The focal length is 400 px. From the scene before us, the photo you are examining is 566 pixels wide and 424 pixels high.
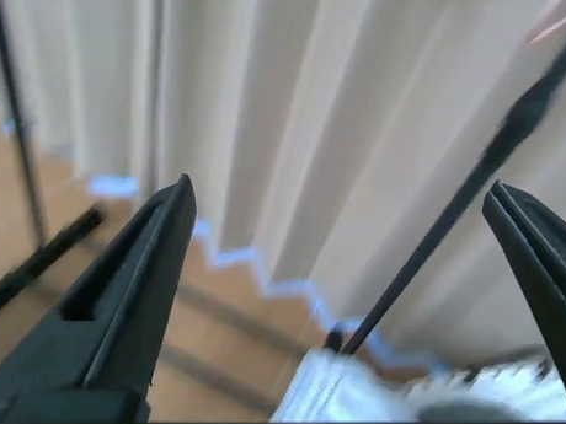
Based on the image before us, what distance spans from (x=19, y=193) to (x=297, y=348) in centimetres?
80.7

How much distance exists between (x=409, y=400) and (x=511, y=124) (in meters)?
0.357

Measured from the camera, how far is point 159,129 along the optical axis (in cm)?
95.3

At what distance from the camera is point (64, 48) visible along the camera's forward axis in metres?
0.947

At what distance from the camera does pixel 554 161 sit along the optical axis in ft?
2.206

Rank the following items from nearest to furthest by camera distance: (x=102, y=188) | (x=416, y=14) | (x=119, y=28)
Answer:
(x=416, y=14) < (x=119, y=28) < (x=102, y=188)

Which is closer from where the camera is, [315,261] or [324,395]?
[324,395]

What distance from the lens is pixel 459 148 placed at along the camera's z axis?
70.7 centimetres

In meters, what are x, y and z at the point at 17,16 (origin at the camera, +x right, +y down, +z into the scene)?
(-0.553, -0.411, 0.881)

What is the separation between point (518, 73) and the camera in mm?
594

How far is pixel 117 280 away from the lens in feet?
0.442

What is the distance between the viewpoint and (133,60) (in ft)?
2.823

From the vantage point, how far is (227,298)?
101.2 cm

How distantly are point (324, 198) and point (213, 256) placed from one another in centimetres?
36.2

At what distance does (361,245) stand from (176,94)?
1.738ft

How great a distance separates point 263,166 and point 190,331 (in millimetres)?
412

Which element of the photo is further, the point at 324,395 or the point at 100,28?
the point at 100,28

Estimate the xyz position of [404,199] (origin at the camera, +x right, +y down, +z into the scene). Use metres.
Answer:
(0.256, -0.026, 0.827)

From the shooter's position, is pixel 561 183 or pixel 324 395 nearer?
pixel 324 395

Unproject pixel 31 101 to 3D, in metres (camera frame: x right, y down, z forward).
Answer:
(-0.618, -0.274, 1.036)

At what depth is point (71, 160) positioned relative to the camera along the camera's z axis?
3.869 ft

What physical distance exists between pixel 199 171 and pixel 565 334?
94.5 cm

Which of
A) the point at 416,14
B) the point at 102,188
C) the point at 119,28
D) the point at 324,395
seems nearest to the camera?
the point at 324,395
